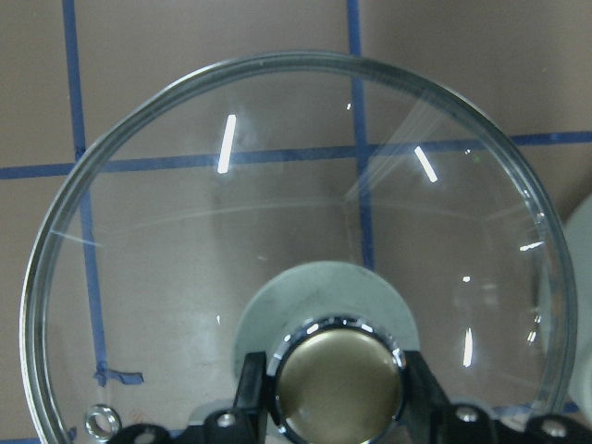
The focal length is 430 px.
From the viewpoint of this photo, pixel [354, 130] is 14.3 inches away.
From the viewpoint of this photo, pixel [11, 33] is 14.2 inches away.
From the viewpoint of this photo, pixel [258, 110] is 14.3 inches away.
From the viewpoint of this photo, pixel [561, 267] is 7.4 inches away.
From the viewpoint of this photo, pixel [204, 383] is 14.8 inches away.
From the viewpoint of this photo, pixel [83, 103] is 14.3 inches away.
